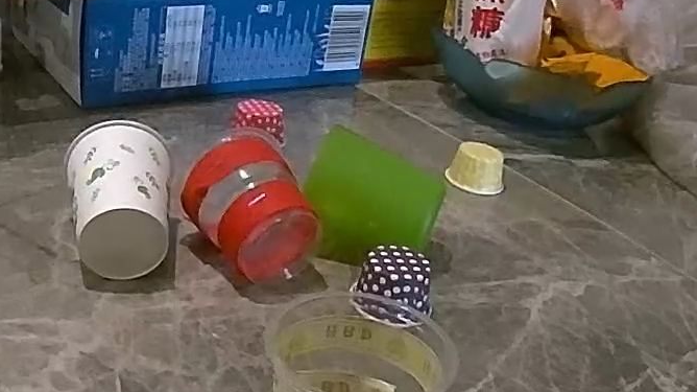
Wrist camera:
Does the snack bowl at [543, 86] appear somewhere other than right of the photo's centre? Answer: No.
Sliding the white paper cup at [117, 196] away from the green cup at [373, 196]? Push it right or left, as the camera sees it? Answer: Left.
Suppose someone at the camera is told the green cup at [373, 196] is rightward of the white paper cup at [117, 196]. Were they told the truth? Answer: Yes.
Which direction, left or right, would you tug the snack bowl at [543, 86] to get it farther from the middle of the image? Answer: Right.
